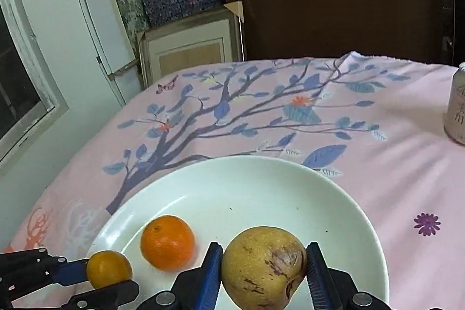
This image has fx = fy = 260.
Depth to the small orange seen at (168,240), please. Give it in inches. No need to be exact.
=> Roughly 8 in.
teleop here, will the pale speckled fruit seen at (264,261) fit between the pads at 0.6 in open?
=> no
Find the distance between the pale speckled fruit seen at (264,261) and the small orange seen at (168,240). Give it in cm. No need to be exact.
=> 12 cm
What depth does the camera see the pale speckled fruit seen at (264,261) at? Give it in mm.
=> It's 103 mm away.
